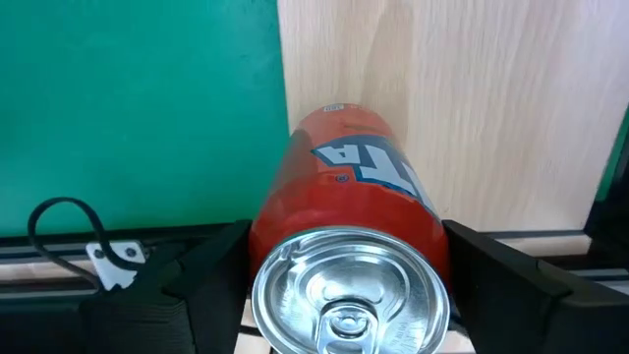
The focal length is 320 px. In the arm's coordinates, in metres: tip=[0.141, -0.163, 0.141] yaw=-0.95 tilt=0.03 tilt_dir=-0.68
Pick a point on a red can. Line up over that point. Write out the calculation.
Red can: pixel (346, 183)
Spot straight below the gripper: (346, 236)
Offset right in the image ≈ -0.002 m
Offset up in the image ≈ 0.025 m
Image right, in the arm's axes = (cos(yaw), sin(yaw)) = (cos(-0.95), sin(-0.95)) = (0.582, -0.813)
Image up, in the arm's axes = (-sin(yaw), cos(yaw)) = (0.813, 0.582)
Move = offset right × image right + offset up × image up = -0.002 × (0.582, -0.813) + 0.025 × (0.813, 0.582) = (0.019, 0.016) m
Target = tip + move = (0.141, -0.163) + (0.019, 0.016) = (0.160, -0.147) m
Distance to move = √(0.019² + 0.016²) = 0.025 m
Lined up before moving (within 0.02 m)? 0.025 ≥ 0.02, so no
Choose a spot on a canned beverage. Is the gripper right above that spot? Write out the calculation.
Canned beverage: pixel (348, 235)
Spot straight below the gripper: (346, 236)
Offset right in the image ≈ -0.003 m
Offset up in the image ≈ 0.017 m
Image right, in the arm's axes = (cos(yaw), sin(yaw)) = (cos(-0.95), sin(-0.95)) = (0.582, -0.813)
Image up, in the arm's axes = (-sin(yaw), cos(yaw)) = (0.813, 0.582)
Move = offset right × image right + offset up × image up = -0.003 × (0.582, -0.813) + 0.017 × (0.813, 0.582) = (0.012, 0.012) m
Target = tip + move = (0.141, -0.163) + (0.012, 0.012) = (0.153, -0.151) m
Distance to move = √(0.012² + 0.012²) = 0.017 m
Lined up (within 0.02 m)? 0.017 < 0.02, so yes
